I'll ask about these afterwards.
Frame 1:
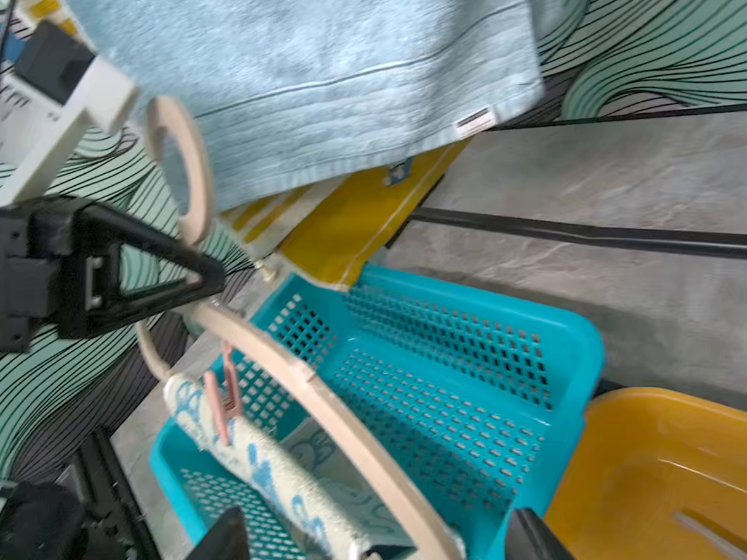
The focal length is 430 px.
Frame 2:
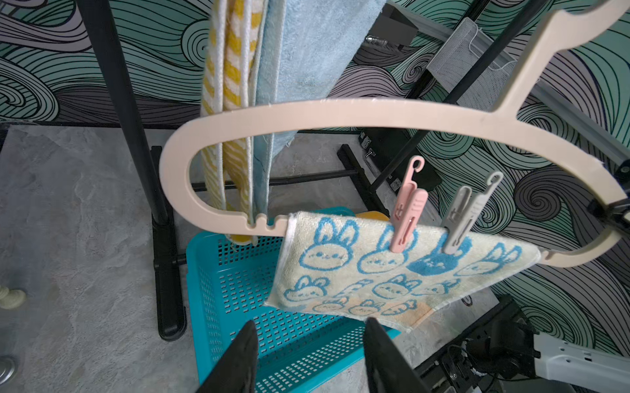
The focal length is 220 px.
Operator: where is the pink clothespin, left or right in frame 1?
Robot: Left
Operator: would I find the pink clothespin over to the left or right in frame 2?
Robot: Right
